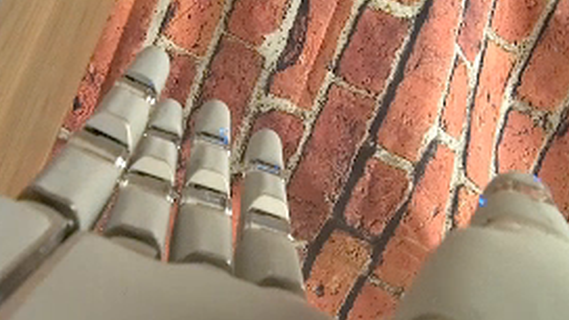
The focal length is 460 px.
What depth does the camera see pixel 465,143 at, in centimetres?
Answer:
roughly 58.9 centimetres
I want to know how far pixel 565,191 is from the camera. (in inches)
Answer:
roughly 25.5 inches
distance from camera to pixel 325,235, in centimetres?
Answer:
roughly 58.2 centimetres
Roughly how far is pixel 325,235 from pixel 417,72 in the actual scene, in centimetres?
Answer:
roughly 20.8 centimetres
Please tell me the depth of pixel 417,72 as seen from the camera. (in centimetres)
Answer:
roughly 54.0 centimetres
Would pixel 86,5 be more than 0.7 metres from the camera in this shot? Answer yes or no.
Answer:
no
